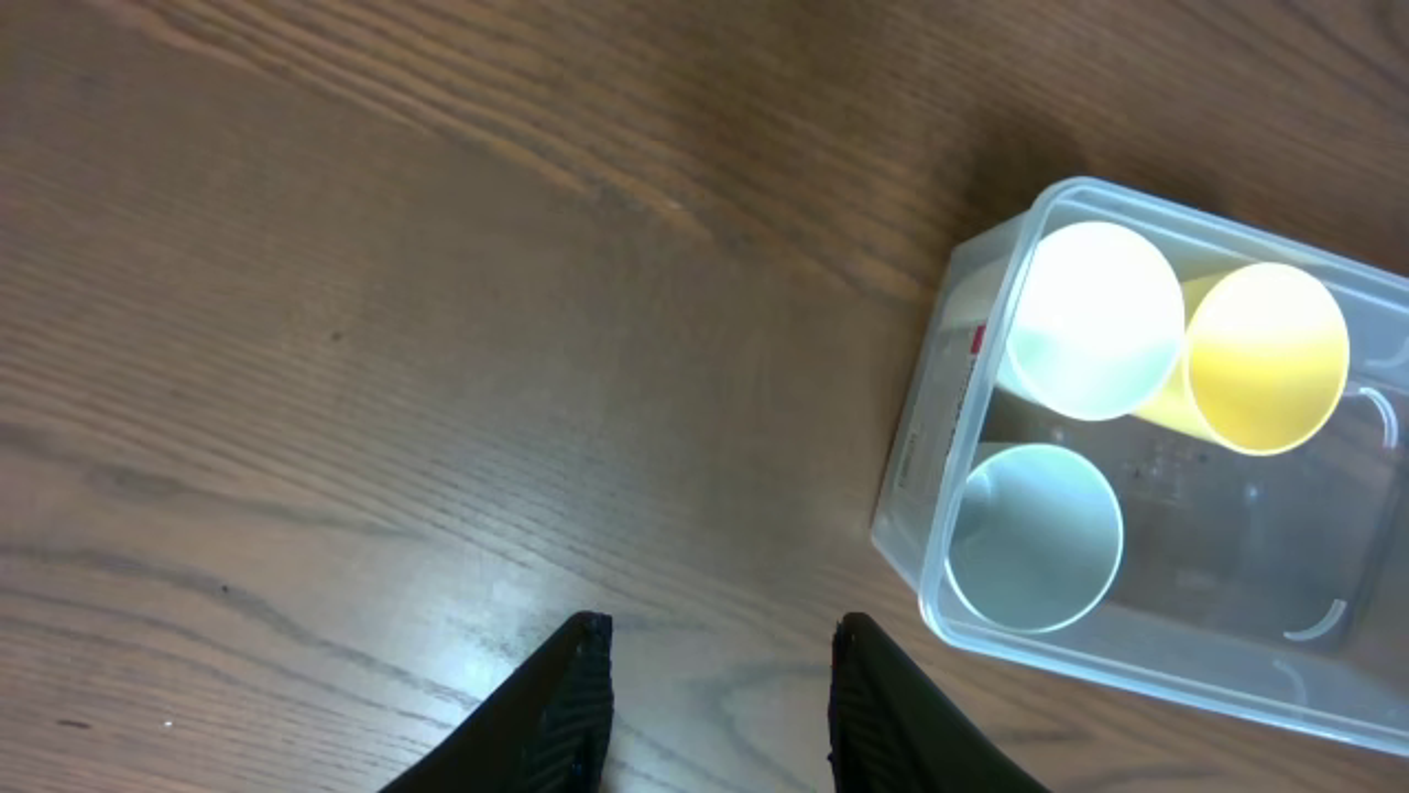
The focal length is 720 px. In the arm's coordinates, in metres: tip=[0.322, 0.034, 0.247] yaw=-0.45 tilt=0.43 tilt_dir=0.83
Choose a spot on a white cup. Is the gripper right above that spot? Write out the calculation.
White cup: pixel (1040, 527)
Where the gripper would land: (637, 443)
Error right in the picture: about 0.181 m
Error up in the picture: about -0.034 m
Picture right, in the arm's axes = (cos(yaw), sin(yaw)) = (cos(-0.45), sin(-0.45)) = (0.900, -0.435)
Picture up, in the arm's axes = (-sin(yaw), cos(yaw)) = (0.435, 0.900)
Move = error right * picture right + error up * picture up = 0.181 * (0.900, -0.435) + (-0.034) * (0.435, 0.900) = (0.148, -0.109) m
Goal = tip + move = (0.322, 0.034) + (0.148, -0.109) = (0.470, -0.075) m
Length of the move = sqrt(0.148^2 + (-0.109)^2) = 0.184 m
Lined up (within 0.02 m)? 0.184 >= 0.02, so no
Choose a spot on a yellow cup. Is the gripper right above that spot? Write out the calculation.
Yellow cup: pixel (1249, 395)
Where the gripper would land: (637, 443)
Error right in the picture: about 0.250 m
Error up in the picture: about 0.028 m
Picture right, in the arm's axes = (cos(yaw), sin(yaw)) = (cos(-0.45), sin(-0.45)) = (0.900, -0.435)
Picture up, in the arm's axes = (-sin(yaw), cos(yaw)) = (0.435, 0.900)
Move = error right * picture right + error up * picture up = 0.250 * (0.900, -0.435) + 0.028 * (0.435, 0.900) = (0.237, -0.084) m
Goal = tip + move = (0.322, 0.034) + (0.237, -0.084) = (0.559, -0.050) m
Length of the move = sqrt(0.237^2 + (-0.084)^2) = 0.251 m
Lined up (within 0.02 m)? 0.251 >= 0.02, so no
